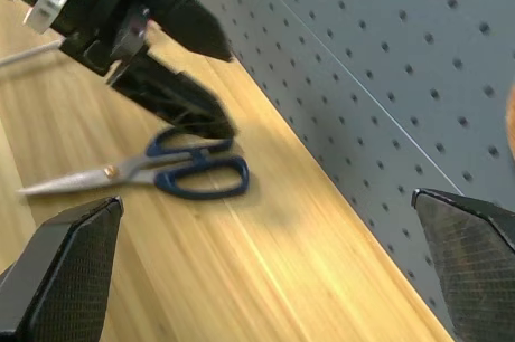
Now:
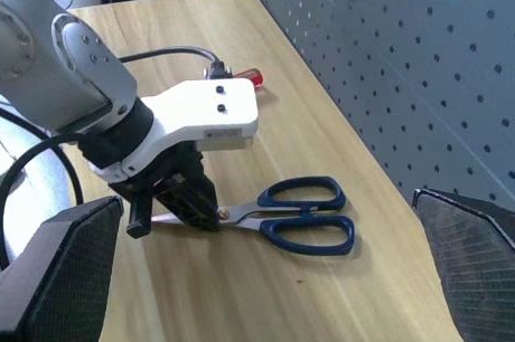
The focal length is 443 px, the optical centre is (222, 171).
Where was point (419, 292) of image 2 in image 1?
[310, 218]
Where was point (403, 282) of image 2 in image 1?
[296, 210]
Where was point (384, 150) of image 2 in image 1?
[275, 87]
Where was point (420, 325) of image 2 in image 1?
[312, 248]
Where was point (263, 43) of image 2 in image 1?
out of view
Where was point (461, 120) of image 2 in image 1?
[345, 49]
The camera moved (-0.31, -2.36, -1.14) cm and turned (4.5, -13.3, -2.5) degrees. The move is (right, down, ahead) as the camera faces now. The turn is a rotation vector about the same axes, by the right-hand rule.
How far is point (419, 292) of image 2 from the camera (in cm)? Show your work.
In image 1: (310, 218)
Lens distortion: small
Without the rotation = (310, 218) rotated by (-4.5, 13.3, 2.5) degrees = (423, 265)
Disparity in y = 265 - 292 = -27 px
Pixels from centre = 265 - 171 = 94 px
Depth = (focal length * move down - pixels from centre * move ahead) / disparity = (443 * (-2.36) - 94 * (-1.14)) / (-27) = (-1045.48 - (-107.16)) / (-27) = -938.32 / (-27) = 34.8 cm
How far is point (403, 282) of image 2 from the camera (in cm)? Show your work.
In image 1: (296, 210)
Lens distortion: small
Without the rotation = (296, 210) rotated by (-4.5, 13.3, 2.5) degrees = (407, 255)
Disparity in y = 255 - 282 = -27 px
Pixels from centre = 255 - 171 = 84 px
Depth = (focal length * move down - pixels from centre * move ahead) / disparity = (443 * (-2.36) - 84 * (-1.14)) / (-27) = (-1045.48 - (-95.76)) / (-27) = -949.72 / (-27) = 35.2 cm
